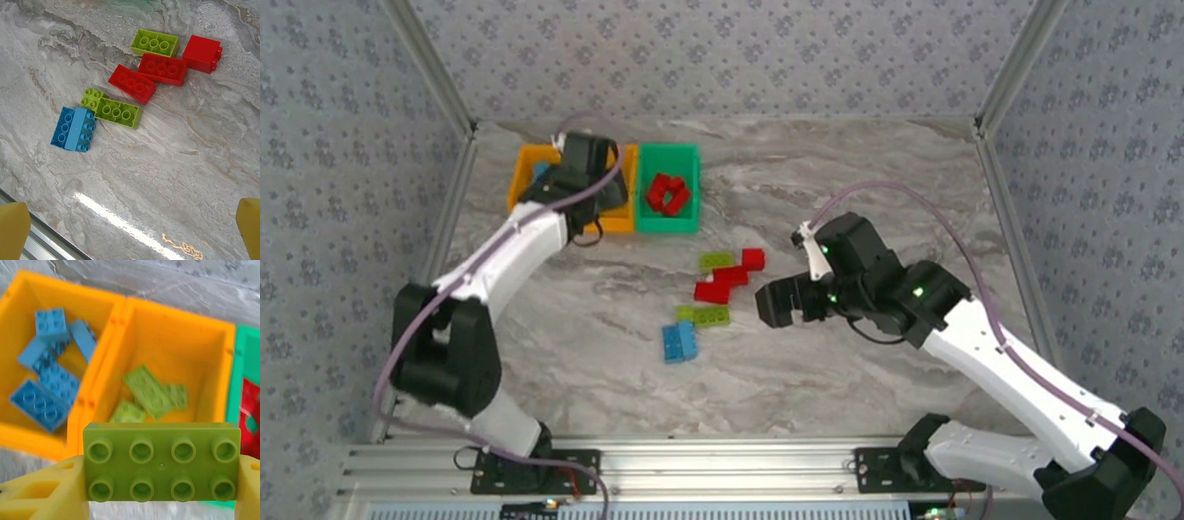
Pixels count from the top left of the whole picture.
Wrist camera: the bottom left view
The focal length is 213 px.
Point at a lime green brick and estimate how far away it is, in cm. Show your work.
Pixel: (162, 462)
Edges: (84, 462), (239, 462)
Span in pixels = 239 − 84 = 155 px
True span ≈ 5.9 cm
Distance = focal length × true span / span in pixels = 213 × 5.9 / 155 = 8.1 cm
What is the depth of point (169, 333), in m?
0.250
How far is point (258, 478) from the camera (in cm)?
7.0
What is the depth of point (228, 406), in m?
0.192
